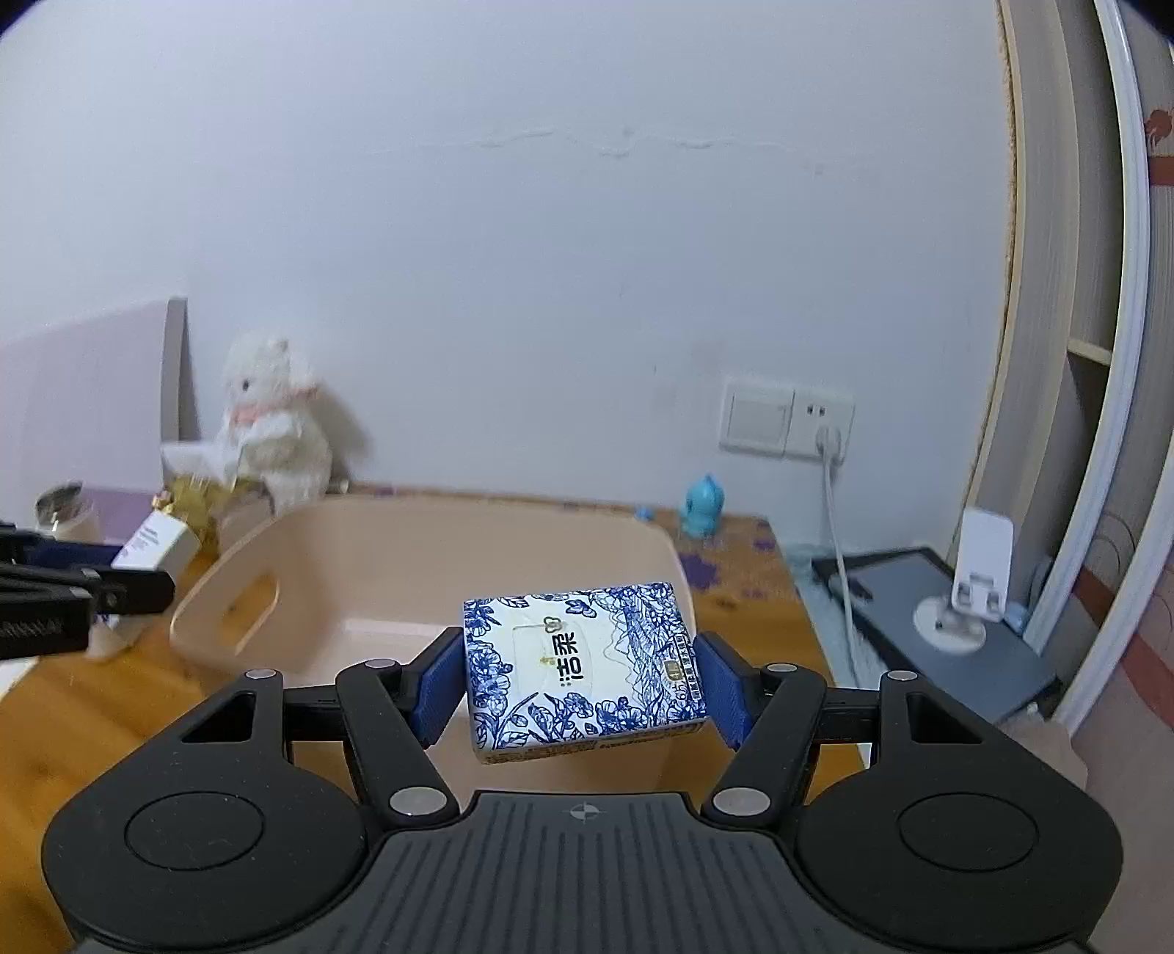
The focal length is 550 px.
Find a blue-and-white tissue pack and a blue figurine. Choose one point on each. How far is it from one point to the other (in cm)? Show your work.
Blue-and-white tissue pack: pixel (572, 671), depth ≈ 12.9 cm
Blue figurine: pixel (706, 498), depth ≈ 61.9 cm
Gap in the image plane ≈ 15.1 cm
Depth gap = 61.9 - 12.9 = 49.0 cm
Straight-line distance = √(gap in the image plane² + depth gap²) = √(15.1² + 49.0²) = 51.3 cm
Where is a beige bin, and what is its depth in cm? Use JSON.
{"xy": [344, 581], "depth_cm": 42.9}
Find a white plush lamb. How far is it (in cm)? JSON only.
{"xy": [271, 435], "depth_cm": 57.1}
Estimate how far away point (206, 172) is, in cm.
53.5
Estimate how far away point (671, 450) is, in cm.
68.7
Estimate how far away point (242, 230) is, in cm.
57.9
